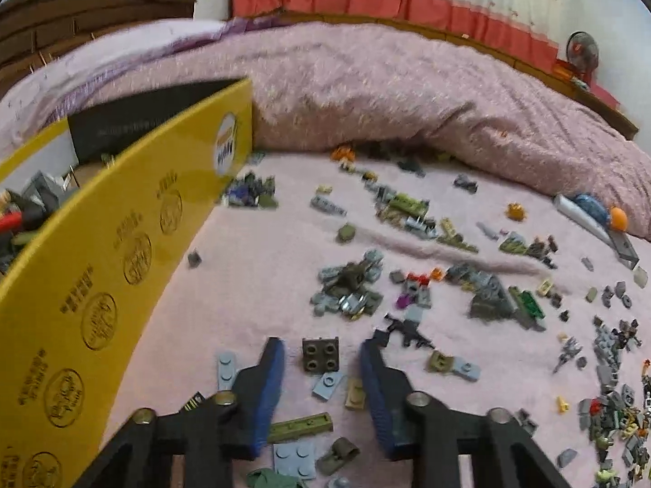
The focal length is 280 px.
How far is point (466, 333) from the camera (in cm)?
13.4
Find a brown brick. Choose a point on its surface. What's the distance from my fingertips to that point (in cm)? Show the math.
Where the fingertips would meet: at (319, 344), depth ≈ 13.1 cm
Brown brick: at (321, 354), depth ≈ 12.0 cm
Ahead = object depth - fingertip depth = 12.0 - 13.1 = -1.1 cm
Right of the fingertips ≈ 0.1 cm
Down from the fingertips ≈ 0.2 cm
Total distance = sqrt(ahead^2 + right^2 + down^2) = sqrt((-1.1)^2 + 0.1^2 + 0.2^2) = 1.1 cm
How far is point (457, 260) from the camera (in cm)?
17.3
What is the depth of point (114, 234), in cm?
9.6
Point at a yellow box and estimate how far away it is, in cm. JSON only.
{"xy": [99, 312], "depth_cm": 9.2}
